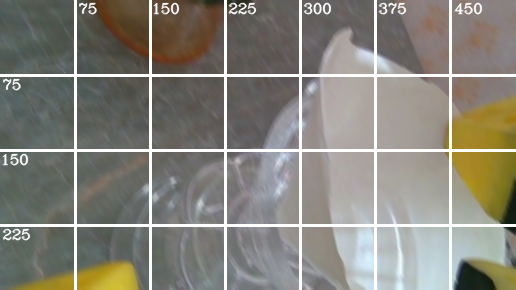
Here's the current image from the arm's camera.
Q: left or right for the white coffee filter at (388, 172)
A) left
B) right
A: B)
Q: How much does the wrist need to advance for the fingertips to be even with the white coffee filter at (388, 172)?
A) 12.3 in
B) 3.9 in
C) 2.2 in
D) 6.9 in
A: C)
